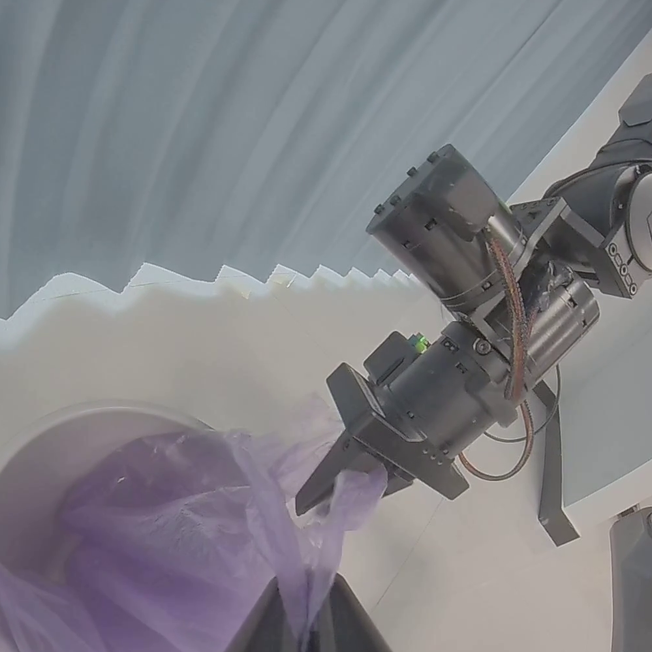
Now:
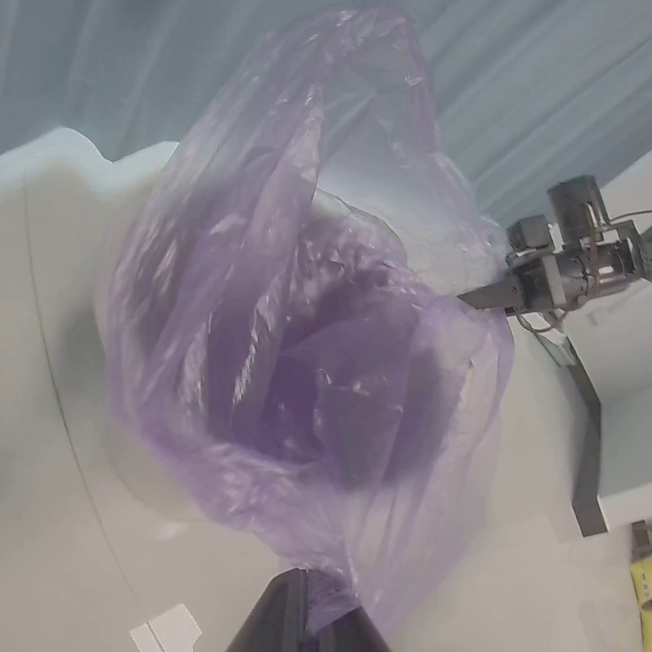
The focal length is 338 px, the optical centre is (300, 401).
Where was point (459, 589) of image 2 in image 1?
out of view
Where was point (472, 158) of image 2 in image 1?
[369, 205]
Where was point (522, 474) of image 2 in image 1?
[472, 509]
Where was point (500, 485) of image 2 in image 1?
[446, 531]
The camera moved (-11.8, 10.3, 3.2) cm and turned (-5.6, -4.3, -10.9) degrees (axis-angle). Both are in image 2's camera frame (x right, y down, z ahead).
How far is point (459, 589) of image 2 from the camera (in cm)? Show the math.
Same point in image 1: out of view, so can't triangulate
Depth by eye ≈ 48.0 cm
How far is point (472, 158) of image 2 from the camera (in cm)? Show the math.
Same point in image 1: (369, 205)
Lens distortion: too large to triangulate
Depth by eye ≈ 77.9 cm
